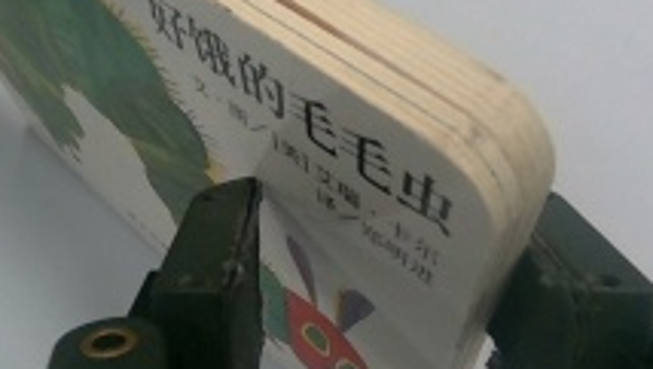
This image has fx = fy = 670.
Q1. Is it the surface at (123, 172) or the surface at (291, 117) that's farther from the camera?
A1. The surface at (123, 172).

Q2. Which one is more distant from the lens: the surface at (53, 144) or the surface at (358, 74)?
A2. The surface at (53, 144).

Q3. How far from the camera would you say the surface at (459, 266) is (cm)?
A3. Roughly 7.4 cm.

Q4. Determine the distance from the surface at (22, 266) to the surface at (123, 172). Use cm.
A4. Roughly 5.5 cm.

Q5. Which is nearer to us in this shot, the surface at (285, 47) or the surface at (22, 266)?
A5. The surface at (285, 47).

